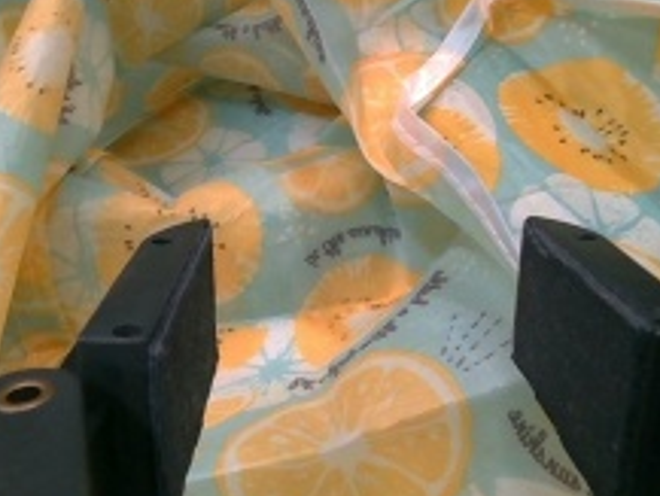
<question>Depth to the surface at (x=588, y=394), please. Tell me briefly.</question>
<answer>About 8.4 centimeters.</answer>
<question>what depth is the surface at (x=159, y=56) at
Tell me briefly.</question>
<answer>Approximately 24.8 centimeters.</answer>
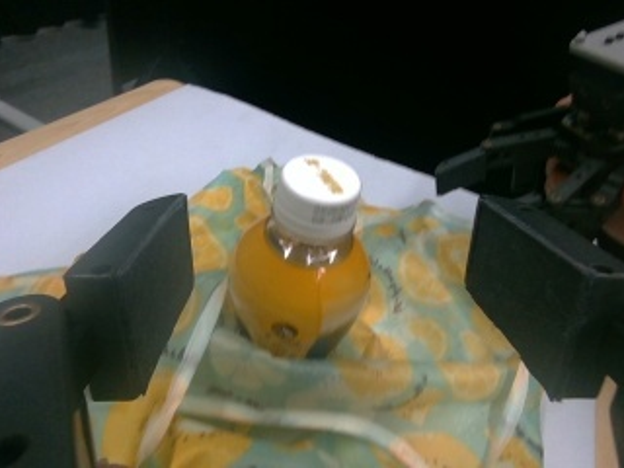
<question>Depth to the bottle located at (x=305, y=264), please. Tell me briefly.</question>
<answer>About 15.7 centimeters.</answer>
<question>what depth is the surface at (x=591, y=283) at
Tell me briefly.</question>
<answer>Approximately 7.1 centimeters.</answer>
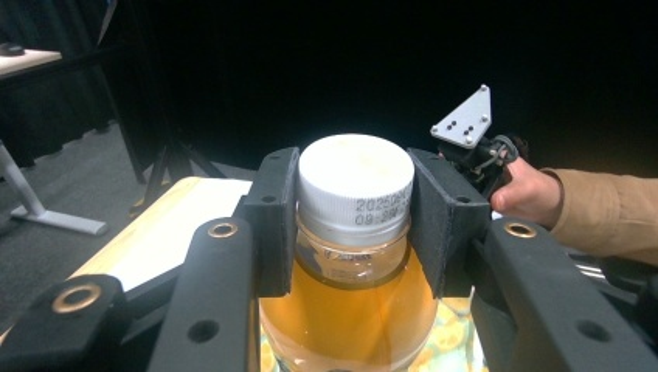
<question>Depth to the surface at (x=612, y=72), please. Tell me briefly.</question>
<answer>About 73.6 centimeters.</answer>
<question>what depth is the white cap located at (x=356, y=180) at
Tell me briefly.</question>
<answer>Approximately 9.0 centimeters.</answer>
